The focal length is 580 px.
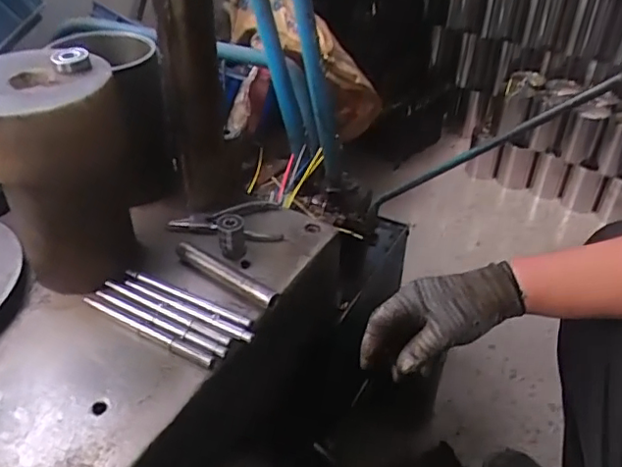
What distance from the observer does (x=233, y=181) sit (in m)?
0.74

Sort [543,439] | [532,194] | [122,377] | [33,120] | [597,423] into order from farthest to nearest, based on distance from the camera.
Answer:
[532,194] → [543,439] → [597,423] → [122,377] → [33,120]

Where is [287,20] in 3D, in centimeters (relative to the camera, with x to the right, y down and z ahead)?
(-5.0, -46.3, 125.3)

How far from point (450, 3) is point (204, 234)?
1280mm

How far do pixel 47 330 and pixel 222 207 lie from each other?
261 millimetres

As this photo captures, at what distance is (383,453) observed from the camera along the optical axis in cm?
94.0

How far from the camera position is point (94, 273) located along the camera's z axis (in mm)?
622

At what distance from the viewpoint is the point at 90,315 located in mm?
599

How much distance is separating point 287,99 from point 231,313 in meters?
0.40

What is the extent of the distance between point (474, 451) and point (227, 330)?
23.42 inches

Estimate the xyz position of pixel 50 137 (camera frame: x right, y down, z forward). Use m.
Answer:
(-0.227, -0.083, 0.503)

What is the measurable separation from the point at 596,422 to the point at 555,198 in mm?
993

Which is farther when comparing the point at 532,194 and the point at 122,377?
the point at 532,194

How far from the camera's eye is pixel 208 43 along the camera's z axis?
649 millimetres

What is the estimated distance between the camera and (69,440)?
0.49m

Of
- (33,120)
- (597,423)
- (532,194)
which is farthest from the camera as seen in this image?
(532,194)

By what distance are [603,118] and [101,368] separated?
1269mm

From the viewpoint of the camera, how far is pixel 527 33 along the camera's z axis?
1.55 metres

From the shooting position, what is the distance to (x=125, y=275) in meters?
0.64

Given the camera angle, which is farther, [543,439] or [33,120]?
[543,439]

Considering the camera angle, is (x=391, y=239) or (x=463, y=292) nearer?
(x=463, y=292)

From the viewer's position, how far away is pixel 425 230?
1.63 m

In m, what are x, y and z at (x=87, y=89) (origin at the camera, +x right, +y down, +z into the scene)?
(-0.203, -0.131, 0.525)
